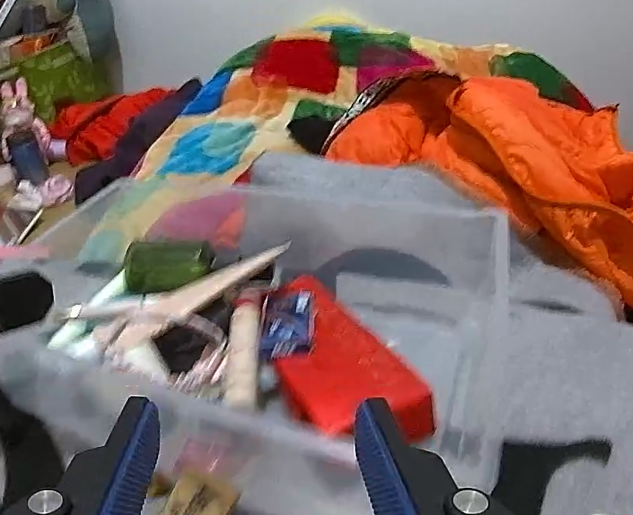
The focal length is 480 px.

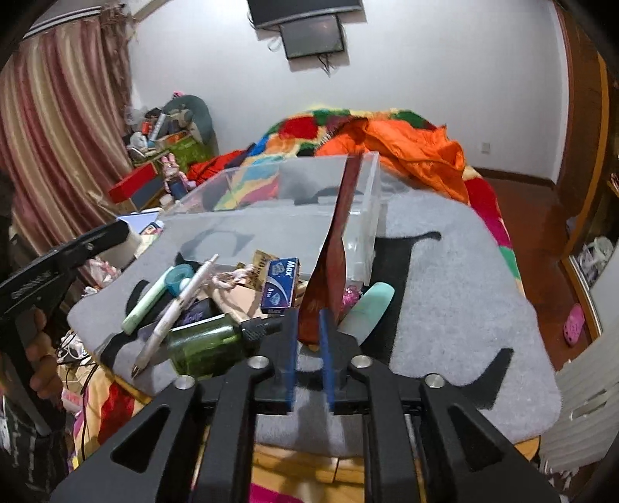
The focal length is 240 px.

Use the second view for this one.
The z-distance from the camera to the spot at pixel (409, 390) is 0.065 m.
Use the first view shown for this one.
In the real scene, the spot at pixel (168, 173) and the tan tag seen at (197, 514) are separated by 0.573 m, point to point.
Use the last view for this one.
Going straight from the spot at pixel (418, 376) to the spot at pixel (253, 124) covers 1.980 m.
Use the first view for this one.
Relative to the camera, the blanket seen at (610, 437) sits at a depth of 0.195 m.
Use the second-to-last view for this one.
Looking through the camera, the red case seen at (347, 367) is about 0.222 m away.
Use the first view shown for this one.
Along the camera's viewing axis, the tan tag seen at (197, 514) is 0.164 m out.
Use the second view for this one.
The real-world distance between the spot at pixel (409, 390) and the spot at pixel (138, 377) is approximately 0.222 m.
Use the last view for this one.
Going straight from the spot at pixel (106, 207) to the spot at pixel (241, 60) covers 1.527 m.
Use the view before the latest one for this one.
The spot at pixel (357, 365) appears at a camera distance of 0.222 m.
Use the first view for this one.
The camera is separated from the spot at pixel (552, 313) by 0.275 m.
